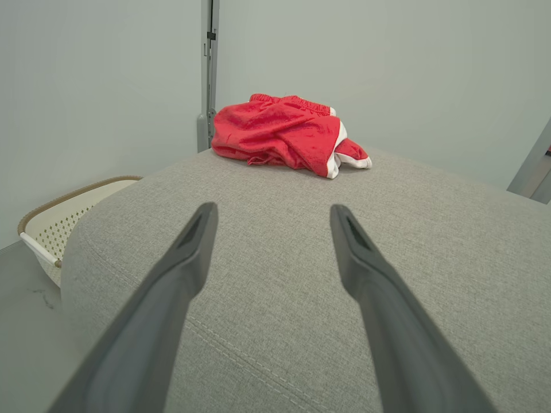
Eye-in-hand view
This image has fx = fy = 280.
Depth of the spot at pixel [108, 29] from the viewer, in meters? Close to 0.576 m.
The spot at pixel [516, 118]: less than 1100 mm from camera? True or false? True
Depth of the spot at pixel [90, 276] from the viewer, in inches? I'd estimate 11.1 in.
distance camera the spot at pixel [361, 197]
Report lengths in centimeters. Approximately 36.8 cm.
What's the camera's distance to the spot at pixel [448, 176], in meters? Close to 0.472 m.
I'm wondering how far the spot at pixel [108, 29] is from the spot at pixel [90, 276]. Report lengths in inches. Just about 22.8 in.
